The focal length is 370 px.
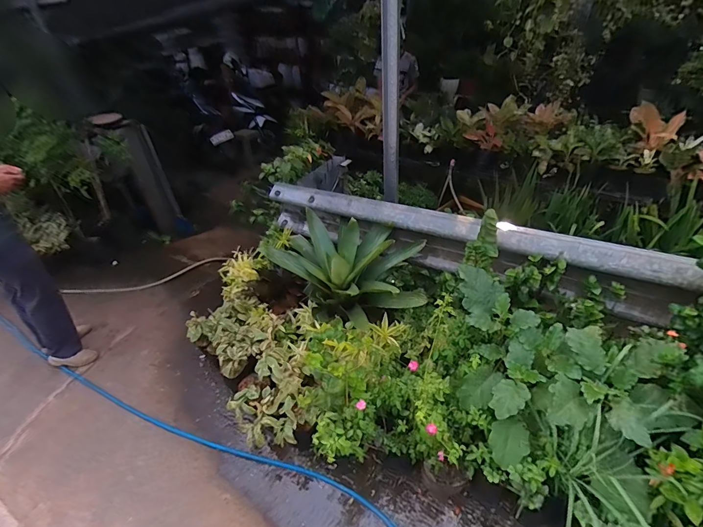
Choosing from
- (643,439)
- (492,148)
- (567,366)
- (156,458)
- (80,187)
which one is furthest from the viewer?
(492,148)

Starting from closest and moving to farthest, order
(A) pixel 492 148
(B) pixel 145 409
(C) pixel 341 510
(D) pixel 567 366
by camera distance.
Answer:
1. (D) pixel 567 366
2. (C) pixel 341 510
3. (B) pixel 145 409
4. (A) pixel 492 148

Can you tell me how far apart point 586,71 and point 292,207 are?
5.440ft

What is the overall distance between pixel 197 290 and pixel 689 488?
2.331 metres

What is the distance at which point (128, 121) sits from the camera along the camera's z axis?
7.669 ft

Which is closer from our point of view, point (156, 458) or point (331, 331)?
point (331, 331)

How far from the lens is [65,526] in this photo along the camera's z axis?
54.19 inches

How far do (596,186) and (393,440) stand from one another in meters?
2.072

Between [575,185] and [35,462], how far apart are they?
10.583ft

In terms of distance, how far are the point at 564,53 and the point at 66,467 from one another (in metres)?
2.910

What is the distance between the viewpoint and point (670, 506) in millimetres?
1030

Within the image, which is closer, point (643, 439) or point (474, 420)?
point (643, 439)

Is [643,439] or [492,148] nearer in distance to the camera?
[643,439]

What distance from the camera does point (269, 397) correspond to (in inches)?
59.43

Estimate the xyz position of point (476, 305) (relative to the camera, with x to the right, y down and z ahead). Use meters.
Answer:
(0.466, 0.158, 1.376)

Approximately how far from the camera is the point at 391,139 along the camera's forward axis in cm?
178.6

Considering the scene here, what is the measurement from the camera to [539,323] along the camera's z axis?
51.33 inches

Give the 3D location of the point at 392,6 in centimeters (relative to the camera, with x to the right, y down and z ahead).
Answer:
(16.9, -104.8, 150.5)

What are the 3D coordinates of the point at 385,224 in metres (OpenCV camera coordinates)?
(0.153, -0.178, 1.665)

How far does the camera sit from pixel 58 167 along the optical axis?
2093 mm

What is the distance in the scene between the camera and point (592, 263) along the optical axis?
1.300m

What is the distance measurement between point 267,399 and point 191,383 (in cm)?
51.5

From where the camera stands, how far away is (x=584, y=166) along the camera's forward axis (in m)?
2.389
